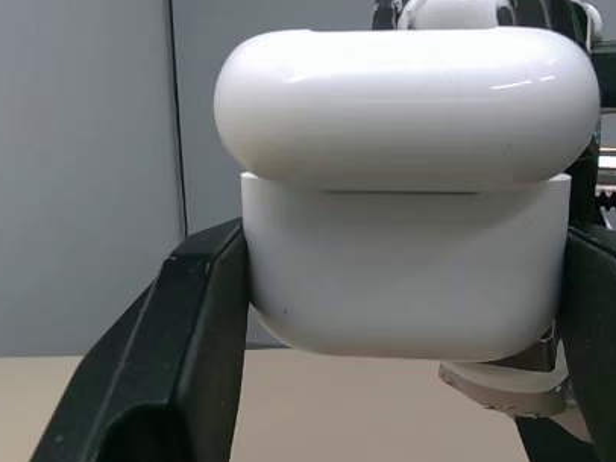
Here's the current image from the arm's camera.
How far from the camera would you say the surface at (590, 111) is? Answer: It's about 7.3 cm away.
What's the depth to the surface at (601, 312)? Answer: Close to 7.5 cm.
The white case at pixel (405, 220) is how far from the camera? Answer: About 8.6 cm.
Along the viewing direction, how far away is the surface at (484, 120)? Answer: The surface at (484, 120) sits about 7.0 cm away.
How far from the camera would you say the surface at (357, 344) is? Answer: Depth: 9.2 cm.
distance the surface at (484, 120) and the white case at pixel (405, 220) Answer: Around 2.1 cm.
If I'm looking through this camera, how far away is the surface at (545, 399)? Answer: It's about 19.8 cm away.
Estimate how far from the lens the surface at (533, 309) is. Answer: About 8.5 cm from the camera.
